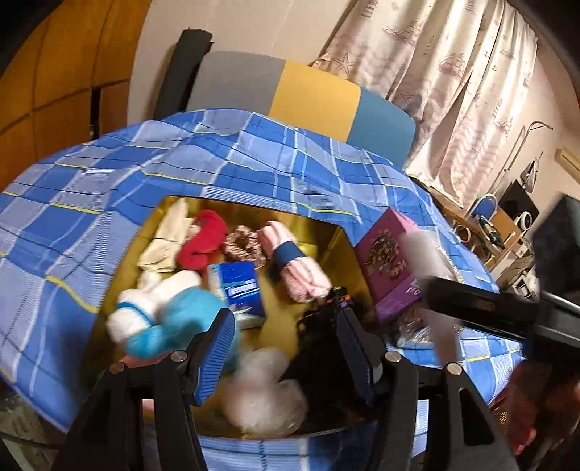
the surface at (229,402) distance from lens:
147 millimeters
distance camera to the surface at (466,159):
1066 millimeters
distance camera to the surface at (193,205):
297 millimeters
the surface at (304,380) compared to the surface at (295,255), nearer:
the surface at (304,380)
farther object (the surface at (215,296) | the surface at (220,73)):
the surface at (220,73)
